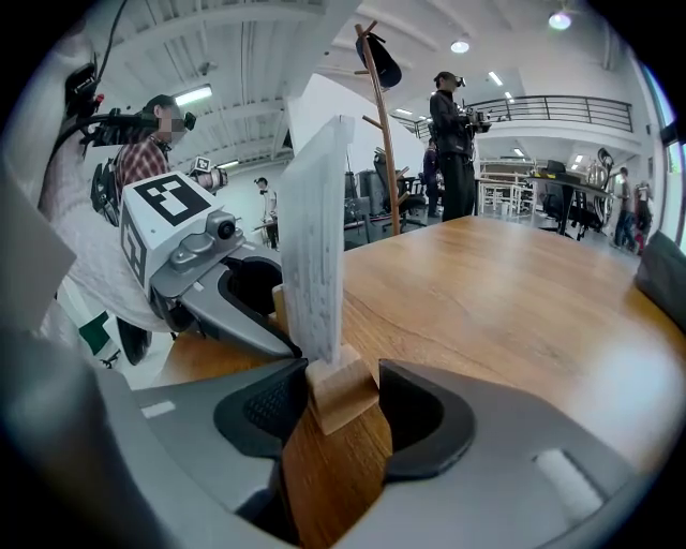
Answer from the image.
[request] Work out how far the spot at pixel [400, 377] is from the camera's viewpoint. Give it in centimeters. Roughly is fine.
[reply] About 7 cm
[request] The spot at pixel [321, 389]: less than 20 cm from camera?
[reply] Yes
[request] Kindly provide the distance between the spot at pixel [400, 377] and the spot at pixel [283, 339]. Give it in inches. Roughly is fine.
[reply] About 3 in
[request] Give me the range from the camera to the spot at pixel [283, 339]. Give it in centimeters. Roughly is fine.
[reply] About 10 cm
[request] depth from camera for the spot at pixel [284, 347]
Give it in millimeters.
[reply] About 98 mm
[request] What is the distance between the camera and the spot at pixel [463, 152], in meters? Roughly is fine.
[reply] About 1.04 m
